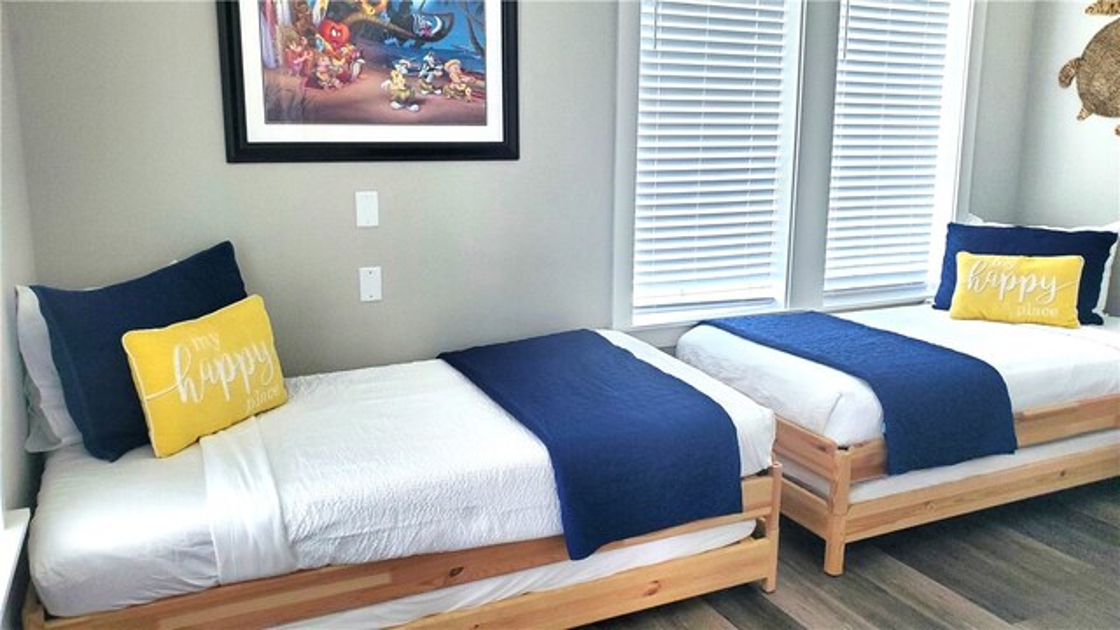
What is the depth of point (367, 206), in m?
2.803
